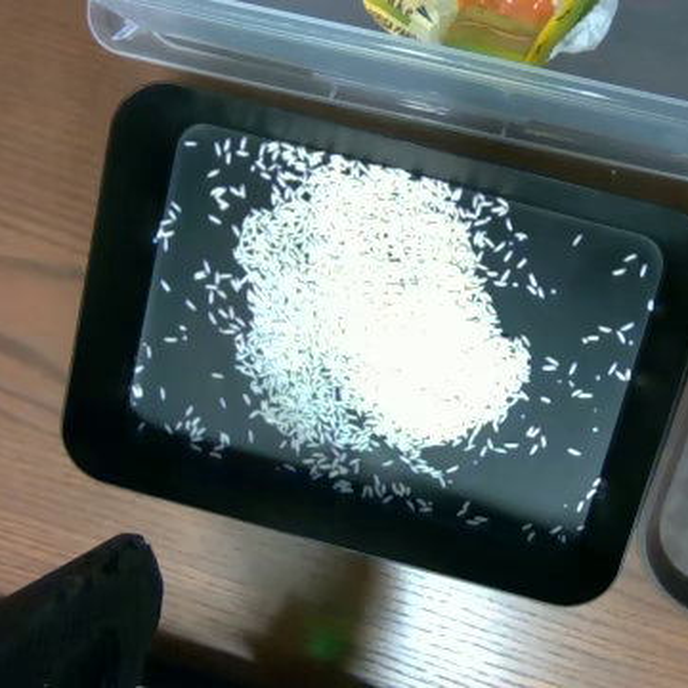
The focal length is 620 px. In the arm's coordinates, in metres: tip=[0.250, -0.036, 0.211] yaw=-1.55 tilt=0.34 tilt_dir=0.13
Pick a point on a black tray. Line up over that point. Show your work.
Black tray: at (148, 461)
Spot straight below the gripper: (446, 358)
Error right in the picture ~ -0.156 m
Error up in the picture ~ -0.057 m
Picture right, in the arm's axes = (cos(yaw), sin(yaw)) = (cos(-1.55), sin(-1.55)) = (0.021, -1.000)
Picture up, in the arm's axes = (-sin(yaw), cos(yaw)) = (1.000, 0.021)
Move = error right * picture right + error up * picture up = -0.156 * (0.021, -1.000) + (-0.057) * (1.000, 0.021) = (-0.060, 0.155) m
Target = tip + move = (0.250, -0.036) + (-0.060, 0.155) = (0.190, 0.119) m
Length of the move = sqrt((-0.060)**2 + 0.155**2) = 0.166 m
Lined up before the move (within 0.02 m)? 0.166 >= 0.02, so no
